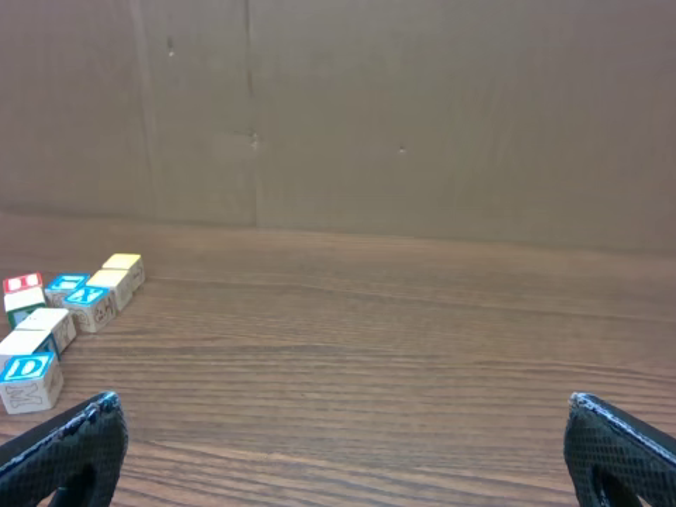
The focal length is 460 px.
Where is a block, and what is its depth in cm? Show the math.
Position in the image: (31, 380)
Edge pixels: (26, 356), (33, 410)
Apparent span = √((33 − 26)² + (410 − 356)²) = 54 px
Physical span ≈ 3.9 cm
Distance = focal length × physical span / apparent span = 460 × 3.9 / 54 = 33.2 cm
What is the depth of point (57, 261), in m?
0.54
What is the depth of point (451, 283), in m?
0.52
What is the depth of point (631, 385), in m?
0.37
